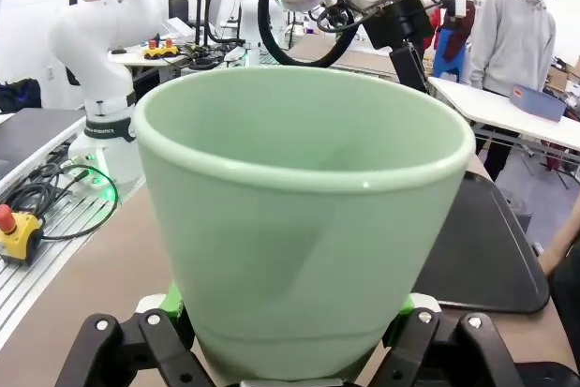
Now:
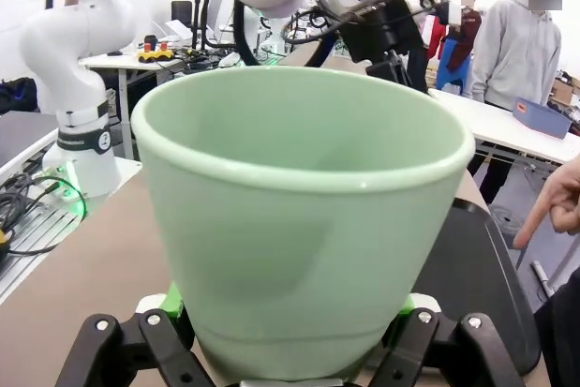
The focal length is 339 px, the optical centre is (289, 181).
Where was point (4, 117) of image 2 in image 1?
[18, 114]
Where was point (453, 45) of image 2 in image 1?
[448, 35]
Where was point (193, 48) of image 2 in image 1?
[196, 44]
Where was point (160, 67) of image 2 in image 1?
[166, 63]
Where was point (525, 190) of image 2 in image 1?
[523, 175]
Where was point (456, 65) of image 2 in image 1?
[452, 54]
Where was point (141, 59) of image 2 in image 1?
[146, 56]
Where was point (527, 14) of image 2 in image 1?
[521, 3]
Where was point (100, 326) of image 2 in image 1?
on the gripper
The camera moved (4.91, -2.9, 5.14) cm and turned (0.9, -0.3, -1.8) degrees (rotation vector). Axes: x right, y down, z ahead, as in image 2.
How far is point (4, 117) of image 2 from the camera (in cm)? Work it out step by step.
In image 1: (18, 114)
Lens distortion: too large to triangulate
Estimated depth ≈ 82.6 cm
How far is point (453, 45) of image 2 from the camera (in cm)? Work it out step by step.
In image 1: (448, 35)
Lens distortion: too large to triangulate
Estimated depth ≈ 294.2 cm
